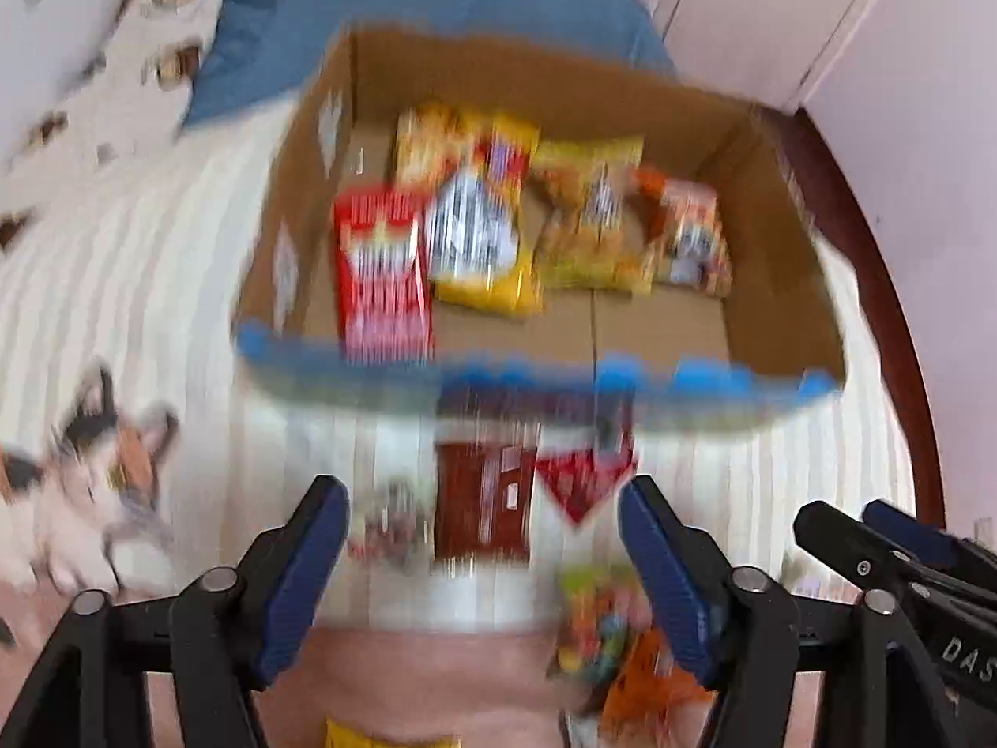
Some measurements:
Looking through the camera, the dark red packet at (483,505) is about 11.3 inches away.
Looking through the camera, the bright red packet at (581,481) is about 11.8 inches away.
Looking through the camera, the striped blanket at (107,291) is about 11.2 inches away.
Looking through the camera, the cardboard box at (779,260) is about 11.9 inches away.
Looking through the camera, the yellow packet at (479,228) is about 12.1 inches away.
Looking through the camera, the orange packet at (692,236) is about 12.9 inches away.
